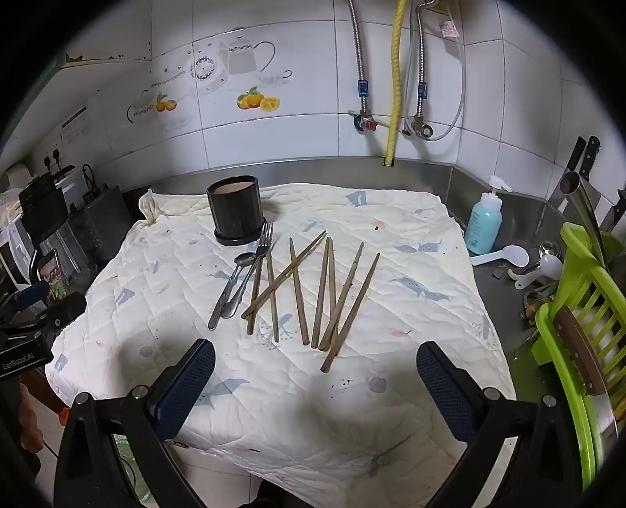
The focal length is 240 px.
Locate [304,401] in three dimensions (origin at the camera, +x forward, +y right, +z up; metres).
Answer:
(0.221, -0.010, -0.136)

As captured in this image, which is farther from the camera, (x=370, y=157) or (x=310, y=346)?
(x=370, y=157)

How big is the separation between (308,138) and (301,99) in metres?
0.102

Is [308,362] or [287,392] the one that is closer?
[287,392]

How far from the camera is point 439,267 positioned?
37.3 centimetres

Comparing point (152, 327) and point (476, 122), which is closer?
point (152, 327)

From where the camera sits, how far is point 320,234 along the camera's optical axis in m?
0.455

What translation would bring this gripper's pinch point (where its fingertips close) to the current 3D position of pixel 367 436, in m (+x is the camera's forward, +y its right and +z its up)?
(0.059, 0.051, -0.126)

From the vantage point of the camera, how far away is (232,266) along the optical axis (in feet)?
1.331

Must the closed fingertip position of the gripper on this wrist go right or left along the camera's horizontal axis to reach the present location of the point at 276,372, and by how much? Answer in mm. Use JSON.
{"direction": "left", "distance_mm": 44}

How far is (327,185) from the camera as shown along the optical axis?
0.556m

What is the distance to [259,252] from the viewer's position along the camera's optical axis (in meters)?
0.425

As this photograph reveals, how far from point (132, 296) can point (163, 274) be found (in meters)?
0.079

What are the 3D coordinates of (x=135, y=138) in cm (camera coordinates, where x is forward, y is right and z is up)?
(45.6, -49.9, 36.9)

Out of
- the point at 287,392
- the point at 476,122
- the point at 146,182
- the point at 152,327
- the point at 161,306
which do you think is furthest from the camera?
the point at 146,182

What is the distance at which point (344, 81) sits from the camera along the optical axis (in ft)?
1.374

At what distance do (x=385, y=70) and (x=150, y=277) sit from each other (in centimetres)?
67.4

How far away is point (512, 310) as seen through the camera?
29.8 centimetres

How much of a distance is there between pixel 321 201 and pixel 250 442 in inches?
19.61

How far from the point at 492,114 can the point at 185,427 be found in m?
0.752

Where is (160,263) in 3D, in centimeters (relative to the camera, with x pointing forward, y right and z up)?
(42.3, -31.8, 1.3)

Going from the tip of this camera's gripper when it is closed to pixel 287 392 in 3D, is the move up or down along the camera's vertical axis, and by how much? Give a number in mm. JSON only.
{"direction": "down", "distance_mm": 94}

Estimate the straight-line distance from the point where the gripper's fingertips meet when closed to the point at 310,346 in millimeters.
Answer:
155

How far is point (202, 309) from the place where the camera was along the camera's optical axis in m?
0.329

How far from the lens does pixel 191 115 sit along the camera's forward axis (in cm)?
44.8

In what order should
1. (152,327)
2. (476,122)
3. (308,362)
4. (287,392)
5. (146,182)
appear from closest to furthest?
(287,392), (308,362), (152,327), (476,122), (146,182)

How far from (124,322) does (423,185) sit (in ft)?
2.379
